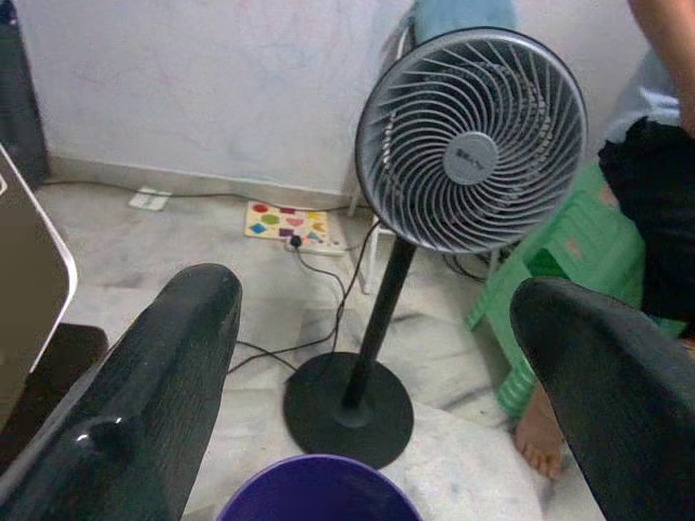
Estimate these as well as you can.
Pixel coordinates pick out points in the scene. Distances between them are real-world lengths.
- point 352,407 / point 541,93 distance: 728 mm
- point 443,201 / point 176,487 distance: 504 mm
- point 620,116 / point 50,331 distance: 965 mm
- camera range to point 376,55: 1305 mm
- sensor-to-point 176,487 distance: 71 mm
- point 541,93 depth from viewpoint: 480 mm
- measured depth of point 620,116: 848 mm
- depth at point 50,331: 391 mm
